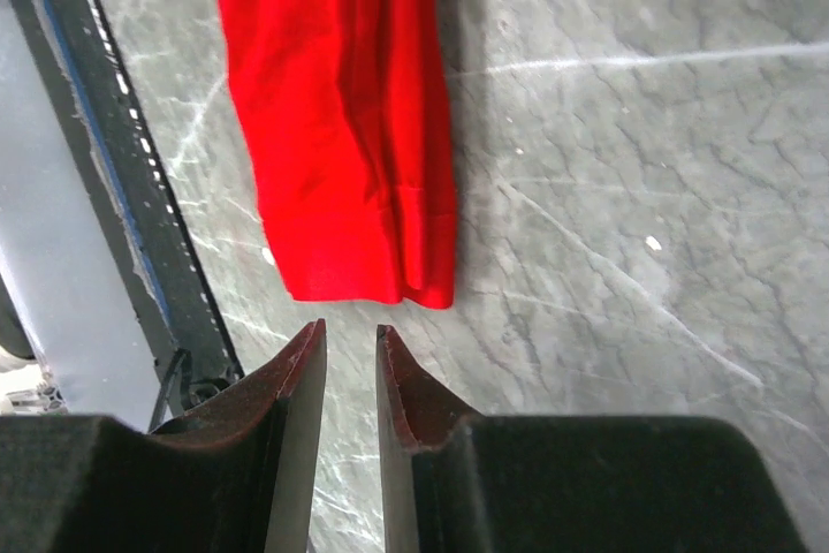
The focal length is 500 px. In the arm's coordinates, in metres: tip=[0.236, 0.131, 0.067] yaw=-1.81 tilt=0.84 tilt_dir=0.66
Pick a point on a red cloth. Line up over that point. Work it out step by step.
Red cloth: at (335, 63)
Where the gripper would land: (427, 294)
Error right in the image ≈ -0.026 m
Error up in the image ≈ 0.075 m
Image right, in the arm's axes = (cos(yaw), sin(yaw)) = (cos(-1.81), sin(-1.81)) = (-0.237, -0.972)
Image up, in the arm's axes = (-sin(yaw), cos(yaw)) = (0.972, -0.237)
Move = error right × image right + error up × image up = -0.026 × (-0.237, -0.972) + 0.075 × (0.972, -0.237) = (0.079, 0.007) m
Target = tip + move = (0.236, 0.131) + (0.079, 0.007) = (0.315, 0.138) m
Distance to move = √(0.079² + 0.007²) = 0.079 m
Already lined up (within 0.02 m)? 0.079 ≥ 0.02, so no
